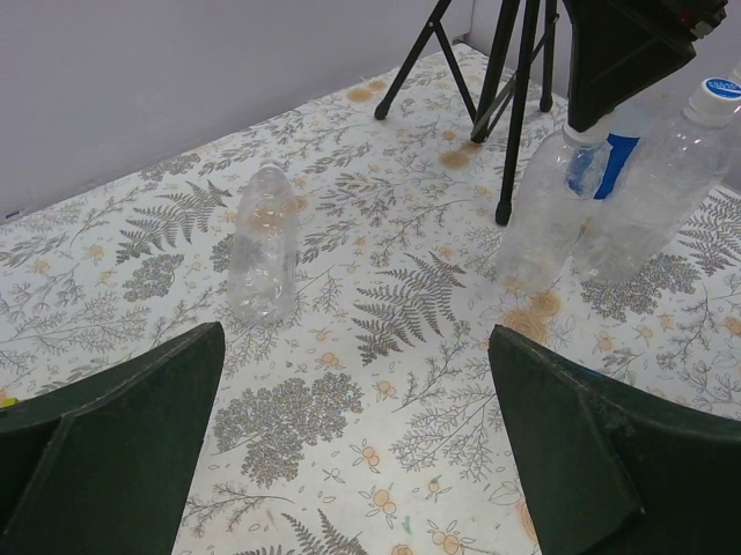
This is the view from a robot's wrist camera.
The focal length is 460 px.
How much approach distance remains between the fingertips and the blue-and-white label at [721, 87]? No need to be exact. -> approx. 24 cm
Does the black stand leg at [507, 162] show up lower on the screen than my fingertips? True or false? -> false
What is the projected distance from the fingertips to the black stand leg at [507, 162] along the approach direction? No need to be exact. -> approx. 34 cm
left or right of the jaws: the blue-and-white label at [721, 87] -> right
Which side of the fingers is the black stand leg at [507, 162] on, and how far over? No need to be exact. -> right 16 cm
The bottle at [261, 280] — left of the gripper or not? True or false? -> true
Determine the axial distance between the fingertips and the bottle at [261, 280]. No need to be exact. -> approx. 23 cm
